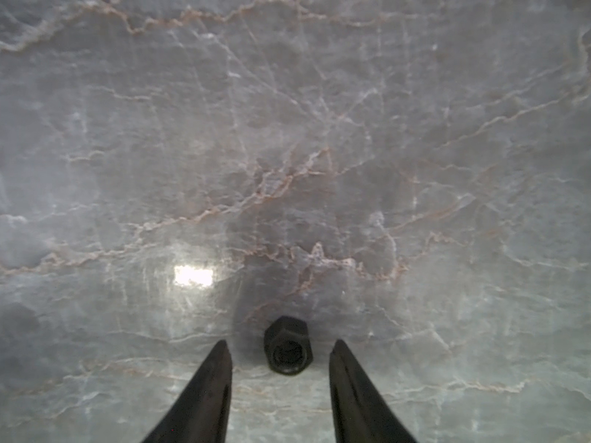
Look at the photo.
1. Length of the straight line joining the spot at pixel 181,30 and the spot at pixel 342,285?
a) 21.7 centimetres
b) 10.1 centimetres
b
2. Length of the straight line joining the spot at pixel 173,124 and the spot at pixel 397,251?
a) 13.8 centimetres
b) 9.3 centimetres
b
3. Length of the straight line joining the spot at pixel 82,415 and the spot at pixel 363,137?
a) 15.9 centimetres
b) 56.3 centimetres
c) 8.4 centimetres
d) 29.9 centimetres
a
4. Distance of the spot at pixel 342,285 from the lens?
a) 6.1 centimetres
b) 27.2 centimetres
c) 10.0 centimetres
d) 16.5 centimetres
c
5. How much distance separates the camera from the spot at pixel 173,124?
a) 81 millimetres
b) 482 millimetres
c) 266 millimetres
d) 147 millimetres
a
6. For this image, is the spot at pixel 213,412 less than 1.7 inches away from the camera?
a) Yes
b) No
b
